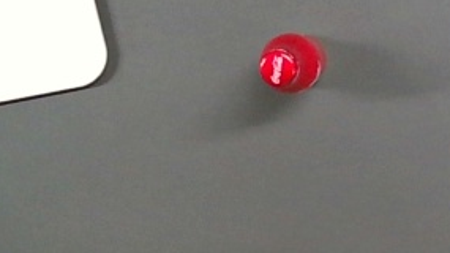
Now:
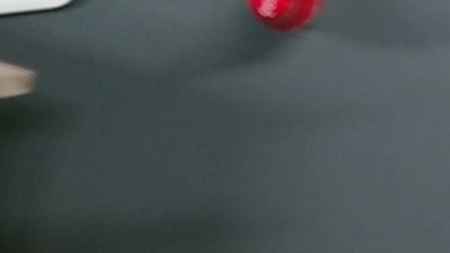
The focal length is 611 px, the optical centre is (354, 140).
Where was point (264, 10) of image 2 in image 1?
[272, 77]
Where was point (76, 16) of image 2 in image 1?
[101, 92]
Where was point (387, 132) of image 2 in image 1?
[393, 176]
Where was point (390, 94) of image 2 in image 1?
[393, 141]
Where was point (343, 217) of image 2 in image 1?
out of view
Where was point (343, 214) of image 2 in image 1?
out of view
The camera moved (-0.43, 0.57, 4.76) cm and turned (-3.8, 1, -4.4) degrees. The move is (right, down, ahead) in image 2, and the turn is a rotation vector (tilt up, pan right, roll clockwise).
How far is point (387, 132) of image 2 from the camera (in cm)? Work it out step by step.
Match in image 1: (393, 176)
Lens distortion: small
Without the rotation = (393, 176) rotated by (3.8, -1, 4.4) degrees = (381, 138)
Parallax in x = 381 - 387 = -6 px, too small to triangulate
Depth by eye: about 61.0 cm
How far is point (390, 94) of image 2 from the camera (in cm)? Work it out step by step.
Match in image 1: (393, 141)
Lens distortion: small
Without the rotation = (393, 141) rotated by (3.8, -1, 4.4) degrees = (384, 103)
Parallax in y = 103 - 94 = 9 px, too small to triangulate
Depth by eye: about 60.2 cm
